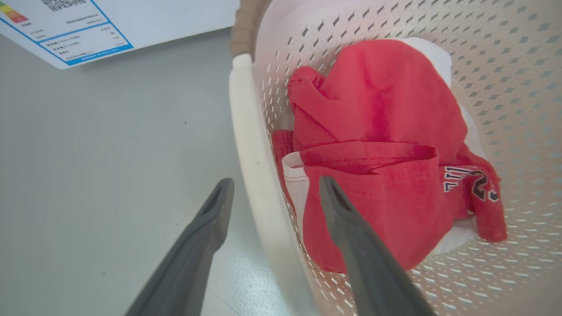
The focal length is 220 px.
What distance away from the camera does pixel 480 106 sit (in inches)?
9.14

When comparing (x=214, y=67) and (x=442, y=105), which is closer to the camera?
(x=442, y=105)

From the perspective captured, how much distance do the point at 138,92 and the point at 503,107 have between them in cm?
40.5

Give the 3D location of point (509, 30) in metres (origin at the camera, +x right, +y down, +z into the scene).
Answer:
(0.214, -0.112, 0.185)

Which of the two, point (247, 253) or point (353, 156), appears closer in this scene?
point (353, 156)

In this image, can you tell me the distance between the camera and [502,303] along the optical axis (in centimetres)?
12.6

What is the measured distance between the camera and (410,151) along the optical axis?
15.8 cm

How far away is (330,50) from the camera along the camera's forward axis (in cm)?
18.0

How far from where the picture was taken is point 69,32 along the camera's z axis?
0.606 feet

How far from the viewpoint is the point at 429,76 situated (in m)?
0.171

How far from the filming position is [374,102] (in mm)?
169

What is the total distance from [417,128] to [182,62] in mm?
261

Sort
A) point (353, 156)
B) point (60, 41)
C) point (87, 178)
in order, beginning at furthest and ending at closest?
1. point (87, 178)
2. point (60, 41)
3. point (353, 156)

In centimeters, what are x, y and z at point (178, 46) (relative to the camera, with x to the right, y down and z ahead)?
(-12.4, -12.9, 26.2)

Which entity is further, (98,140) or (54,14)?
(98,140)

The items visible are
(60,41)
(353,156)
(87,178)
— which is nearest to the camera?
(353,156)

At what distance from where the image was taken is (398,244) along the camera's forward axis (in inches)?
5.91

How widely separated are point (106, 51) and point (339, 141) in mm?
250

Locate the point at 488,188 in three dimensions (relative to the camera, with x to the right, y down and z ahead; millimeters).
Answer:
(170, 31, 169)

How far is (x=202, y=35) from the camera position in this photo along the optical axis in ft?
0.869

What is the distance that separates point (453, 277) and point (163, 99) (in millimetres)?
331

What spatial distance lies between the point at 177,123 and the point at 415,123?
0.240 metres
